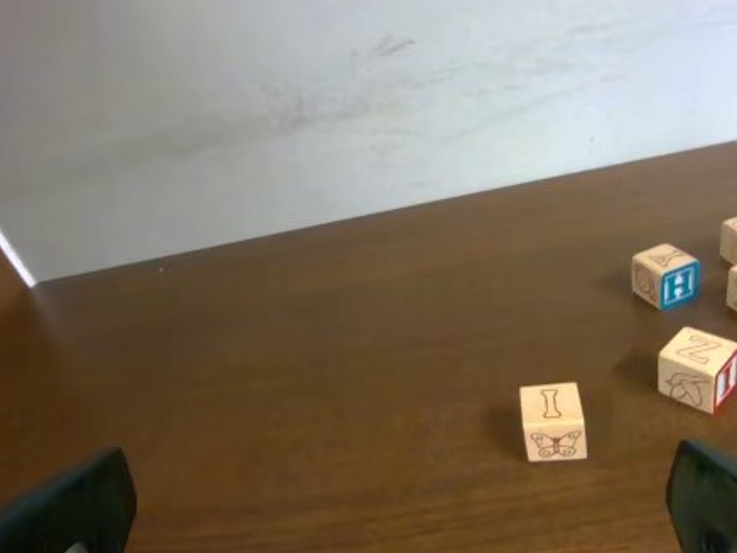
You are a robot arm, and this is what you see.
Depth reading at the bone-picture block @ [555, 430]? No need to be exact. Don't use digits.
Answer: twenty-seven centimetres
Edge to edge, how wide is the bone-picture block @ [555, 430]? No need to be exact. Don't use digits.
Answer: three centimetres
